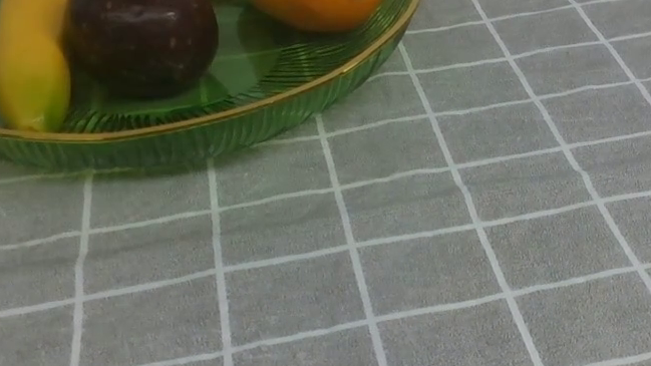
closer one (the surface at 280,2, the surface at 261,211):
surface at 261,211
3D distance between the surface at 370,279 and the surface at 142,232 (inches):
3.7
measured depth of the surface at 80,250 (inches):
13.9
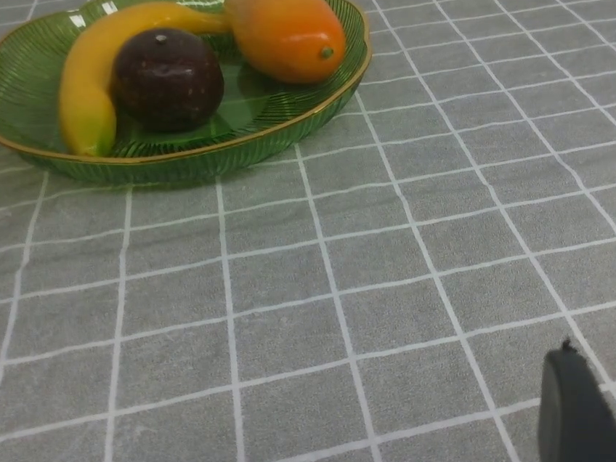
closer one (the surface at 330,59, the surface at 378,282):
surface at 378,282
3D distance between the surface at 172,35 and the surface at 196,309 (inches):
7.5
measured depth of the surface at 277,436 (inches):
9.9
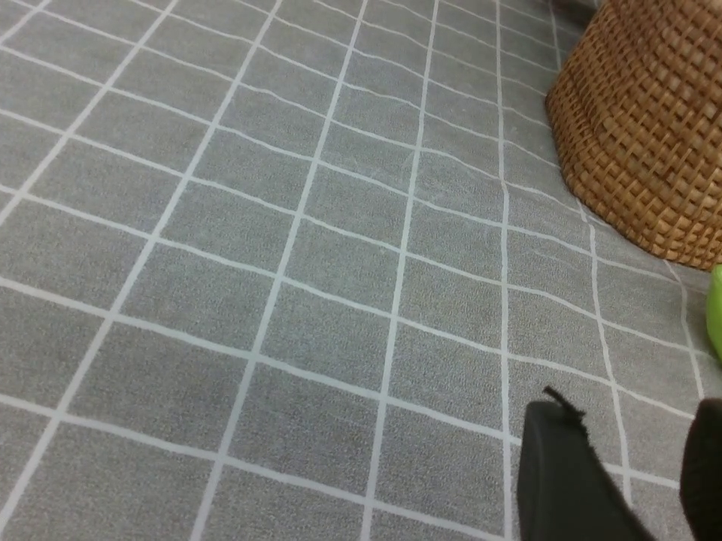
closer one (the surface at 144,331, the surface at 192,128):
surface at 144,331
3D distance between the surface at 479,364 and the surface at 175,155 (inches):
5.8
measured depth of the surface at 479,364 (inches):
10.3
